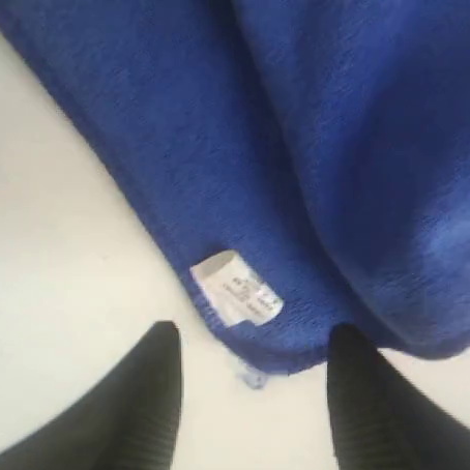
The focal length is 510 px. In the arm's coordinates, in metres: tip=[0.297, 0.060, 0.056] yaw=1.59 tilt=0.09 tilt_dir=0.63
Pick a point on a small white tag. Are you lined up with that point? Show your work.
Small white tag: at (236, 293)
Where the gripper would land: (243, 269)
Gap right in the image ≈ -0.002 m
Gap up in the image ≈ -0.008 m
Image right, in the arm's axes = (cos(yaw), sin(yaw)) = (cos(1.59), sin(1.59)) = (-0.019, 1.000)
Image up, in the arm's axes = (-sin(yaw), cos(yaw)) = (-1.000, -0.019)
Move = gap right · image right + gap up · image up = -0.002 · (-0.019, 1.000) + (-0.008) · (-1.000, -0.019) = (0.008, -0.002) m
Target = tip + move = (0.297, 0.060) + (0.008, -0.002) = (0.305, 0.058) m
Distance to move = √(0.008² + (-0.002)²) = 0.008 m
Lined up (within 0.02 m)? 0.008 < 0.02, so yes
